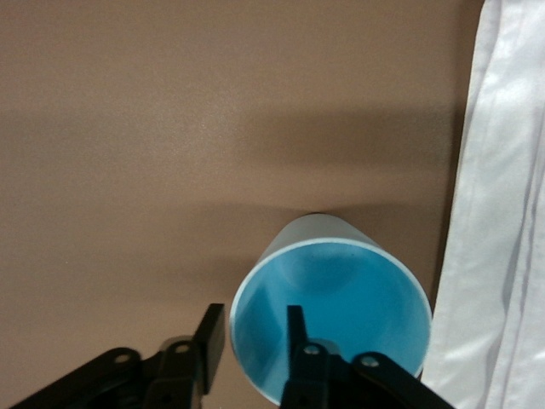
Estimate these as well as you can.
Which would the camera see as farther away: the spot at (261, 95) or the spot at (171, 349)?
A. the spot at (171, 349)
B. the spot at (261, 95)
B. the spot at (261, 95)
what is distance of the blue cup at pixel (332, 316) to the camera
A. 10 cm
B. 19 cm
B. 19 cm
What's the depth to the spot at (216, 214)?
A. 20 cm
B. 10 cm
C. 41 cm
A. 20 cm
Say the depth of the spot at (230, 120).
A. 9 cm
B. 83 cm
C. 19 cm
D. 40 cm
C. 19 cm
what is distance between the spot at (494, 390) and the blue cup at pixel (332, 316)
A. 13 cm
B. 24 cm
A. 13 cm
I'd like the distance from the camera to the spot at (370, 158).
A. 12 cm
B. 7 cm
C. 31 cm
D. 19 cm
D. 19 cm
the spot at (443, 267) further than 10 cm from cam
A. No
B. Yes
B. Yes
